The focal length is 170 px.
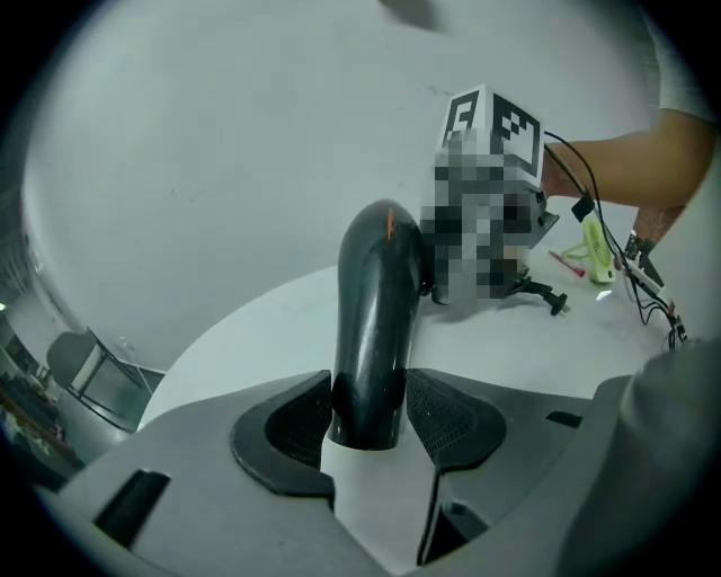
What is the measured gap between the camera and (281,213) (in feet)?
0.990

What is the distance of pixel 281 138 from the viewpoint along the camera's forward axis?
0.725 ft

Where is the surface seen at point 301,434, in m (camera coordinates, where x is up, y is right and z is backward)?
(-0.064, -0.027, -0.058)

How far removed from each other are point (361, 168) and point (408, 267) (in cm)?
26.3

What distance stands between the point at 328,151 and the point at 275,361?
33.3cm

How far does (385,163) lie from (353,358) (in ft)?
1.050

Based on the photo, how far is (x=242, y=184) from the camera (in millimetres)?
256

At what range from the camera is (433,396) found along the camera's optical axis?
66 millimetres

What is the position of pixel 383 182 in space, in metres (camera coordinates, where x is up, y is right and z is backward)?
(0.196, 0.037, -0.287)

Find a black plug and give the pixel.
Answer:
(548, 298)

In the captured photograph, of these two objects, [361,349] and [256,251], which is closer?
[361,349]

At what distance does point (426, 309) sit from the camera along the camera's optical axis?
0.208 meters

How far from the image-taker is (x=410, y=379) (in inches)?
3.58

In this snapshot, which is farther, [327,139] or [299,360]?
[327,139]

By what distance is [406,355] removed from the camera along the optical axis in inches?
3.92

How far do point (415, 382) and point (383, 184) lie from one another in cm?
32.0

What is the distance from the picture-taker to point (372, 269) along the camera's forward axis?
10.2 cm

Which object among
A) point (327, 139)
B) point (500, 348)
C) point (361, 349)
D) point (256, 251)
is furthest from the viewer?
point (256, 251)
